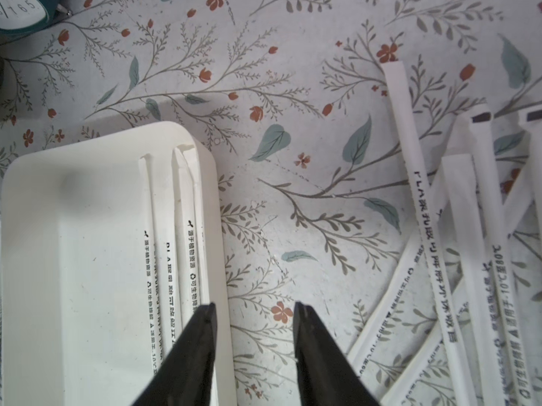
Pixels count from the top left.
- the floral-print table cover located at (285, 77) horizontal side vs hand: right
- the floral-print table cover located at (285, 77) forward distance from tips along the gripper's pointing direction (centimetres): 13.9
